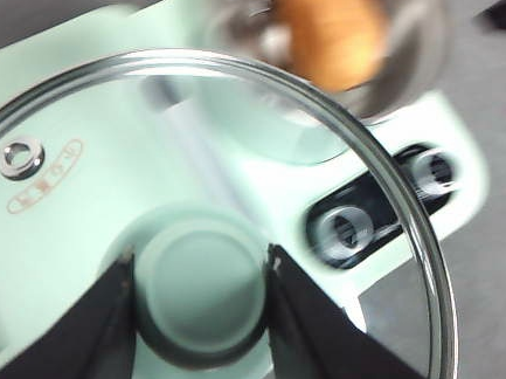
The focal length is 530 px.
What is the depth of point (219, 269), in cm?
11.2
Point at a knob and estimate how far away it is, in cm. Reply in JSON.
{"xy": [341, 233], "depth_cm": 35.6}
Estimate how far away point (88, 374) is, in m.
0.08
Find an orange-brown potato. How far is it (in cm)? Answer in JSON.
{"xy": [328, 7], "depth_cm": 33.5}
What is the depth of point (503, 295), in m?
0.44
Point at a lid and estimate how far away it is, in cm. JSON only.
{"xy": [120, 156], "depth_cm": 33.5}
